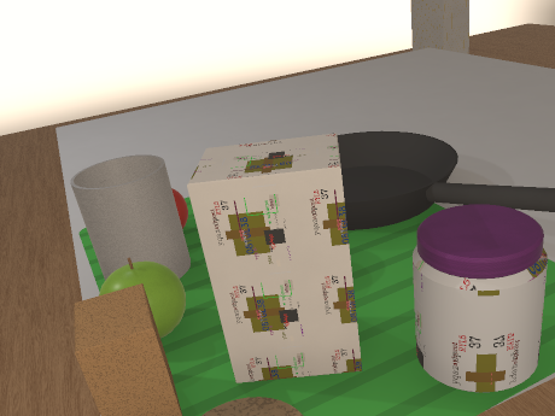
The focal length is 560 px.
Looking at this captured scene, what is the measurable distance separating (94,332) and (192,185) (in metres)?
0.114

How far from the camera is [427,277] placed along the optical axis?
0.355 meters

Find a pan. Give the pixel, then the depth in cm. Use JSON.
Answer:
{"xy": [418, 167], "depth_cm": 74.5}

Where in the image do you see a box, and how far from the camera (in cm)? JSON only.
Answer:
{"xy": [126, 365], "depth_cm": 36.1}

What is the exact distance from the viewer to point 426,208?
64.1cm

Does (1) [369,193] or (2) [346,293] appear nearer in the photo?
(2) [346,293]

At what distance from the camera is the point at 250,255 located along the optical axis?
14.83 inches

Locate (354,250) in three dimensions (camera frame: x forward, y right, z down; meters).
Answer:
(0.586, 0.081, 0.045)

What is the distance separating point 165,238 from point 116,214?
0.055 meters

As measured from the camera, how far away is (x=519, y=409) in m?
1.252

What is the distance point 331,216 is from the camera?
0.361m

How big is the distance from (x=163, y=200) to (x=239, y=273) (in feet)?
0.663

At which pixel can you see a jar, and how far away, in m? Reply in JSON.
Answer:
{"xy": [479, 296], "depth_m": 0.335}

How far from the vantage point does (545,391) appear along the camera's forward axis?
4.226 feet

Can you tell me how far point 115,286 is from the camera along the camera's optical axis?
1.529 feet

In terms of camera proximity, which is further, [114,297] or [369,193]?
[369,193]

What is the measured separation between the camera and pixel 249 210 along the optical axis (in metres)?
0.363

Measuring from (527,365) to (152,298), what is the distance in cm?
29.0

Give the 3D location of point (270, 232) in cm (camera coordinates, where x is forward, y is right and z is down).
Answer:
(36.8, -0.4, 1.6)
